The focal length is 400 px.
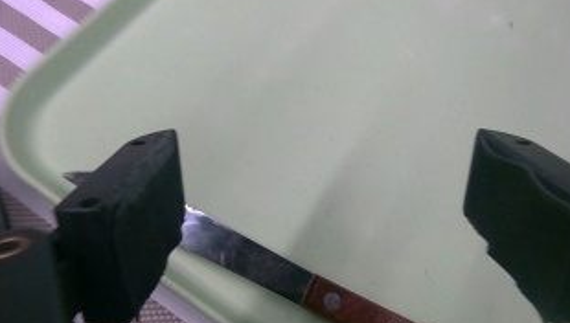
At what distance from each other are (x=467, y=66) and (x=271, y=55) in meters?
0.10

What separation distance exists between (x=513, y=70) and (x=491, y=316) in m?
0.12

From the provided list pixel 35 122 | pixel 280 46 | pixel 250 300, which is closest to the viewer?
pixel 250 300

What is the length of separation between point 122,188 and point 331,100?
0.13m

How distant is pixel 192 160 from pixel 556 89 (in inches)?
7.28

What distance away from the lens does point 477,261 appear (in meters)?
0.16

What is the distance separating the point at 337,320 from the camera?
5.72 inches

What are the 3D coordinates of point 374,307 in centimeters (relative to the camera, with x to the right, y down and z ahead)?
(3.3, 5.4, 14.5)

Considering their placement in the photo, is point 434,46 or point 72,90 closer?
point 72,90

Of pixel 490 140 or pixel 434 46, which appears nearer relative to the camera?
pixel 490 140

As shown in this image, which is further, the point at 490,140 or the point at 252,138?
the point at 252,138

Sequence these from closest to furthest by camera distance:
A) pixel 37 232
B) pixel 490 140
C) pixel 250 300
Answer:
1. pixel 37 232
2. pixel 490 140
3. pixel 250 300

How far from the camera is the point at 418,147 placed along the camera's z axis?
0.18m

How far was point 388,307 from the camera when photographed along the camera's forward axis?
0.504ft

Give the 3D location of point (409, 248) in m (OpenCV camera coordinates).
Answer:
(0.052, 0.036, 0.163)

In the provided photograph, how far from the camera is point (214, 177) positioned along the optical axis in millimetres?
169

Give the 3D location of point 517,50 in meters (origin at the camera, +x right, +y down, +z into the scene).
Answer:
(0.123, -0.059, 0.207)

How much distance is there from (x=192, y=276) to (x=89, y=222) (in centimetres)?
8.9

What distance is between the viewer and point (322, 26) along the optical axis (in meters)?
0.20

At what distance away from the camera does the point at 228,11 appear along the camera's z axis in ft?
0.67

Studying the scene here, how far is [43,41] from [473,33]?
21.5 centimetres

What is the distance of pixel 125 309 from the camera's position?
7.6 cm

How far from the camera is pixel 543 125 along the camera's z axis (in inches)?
7.51
